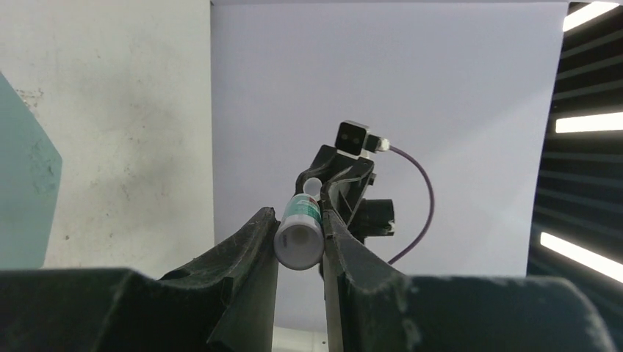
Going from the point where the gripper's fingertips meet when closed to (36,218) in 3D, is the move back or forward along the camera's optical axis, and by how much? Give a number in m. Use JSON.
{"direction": "forward", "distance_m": 0.173}

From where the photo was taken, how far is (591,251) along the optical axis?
2.29 metres

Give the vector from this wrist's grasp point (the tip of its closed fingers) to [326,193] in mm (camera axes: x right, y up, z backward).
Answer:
(22, 3, -170)

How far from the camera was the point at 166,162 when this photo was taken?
1.992 ft

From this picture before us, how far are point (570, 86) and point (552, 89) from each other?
79.73 inches

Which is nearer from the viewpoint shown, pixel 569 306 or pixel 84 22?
pixel 569 306

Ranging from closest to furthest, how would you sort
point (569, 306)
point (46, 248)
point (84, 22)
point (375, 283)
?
point (569, 306) → point (375, 283) → point (46, 248) → point (84, 22)

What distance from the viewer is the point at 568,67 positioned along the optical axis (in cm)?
237.6

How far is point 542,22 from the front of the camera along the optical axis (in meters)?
0.85

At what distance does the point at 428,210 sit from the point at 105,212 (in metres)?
0.80

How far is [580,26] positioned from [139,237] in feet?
10.11

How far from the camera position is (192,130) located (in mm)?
725

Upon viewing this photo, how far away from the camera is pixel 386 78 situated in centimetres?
87.5

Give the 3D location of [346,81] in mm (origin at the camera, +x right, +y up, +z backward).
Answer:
(101, 271, -876)

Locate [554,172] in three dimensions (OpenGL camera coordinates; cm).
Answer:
(201.5, 5.9, -258.8)

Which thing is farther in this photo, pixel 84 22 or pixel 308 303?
pixel 308 303

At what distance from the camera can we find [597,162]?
88.09 inches

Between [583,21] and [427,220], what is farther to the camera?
[583,21]

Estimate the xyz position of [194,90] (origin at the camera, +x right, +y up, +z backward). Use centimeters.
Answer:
(-26.5, 20.6, -72.8)

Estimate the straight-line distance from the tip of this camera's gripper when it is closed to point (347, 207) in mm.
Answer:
237

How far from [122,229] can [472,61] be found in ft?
3.02

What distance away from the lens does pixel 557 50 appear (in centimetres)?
85.8

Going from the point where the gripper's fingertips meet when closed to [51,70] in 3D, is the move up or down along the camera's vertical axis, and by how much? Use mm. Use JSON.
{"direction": "up", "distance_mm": 140}

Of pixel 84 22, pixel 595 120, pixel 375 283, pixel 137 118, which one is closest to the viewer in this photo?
pixel 375 283

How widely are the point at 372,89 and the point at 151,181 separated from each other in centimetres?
61.0

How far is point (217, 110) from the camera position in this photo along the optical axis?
0.89 m

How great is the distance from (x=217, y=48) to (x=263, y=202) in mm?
450
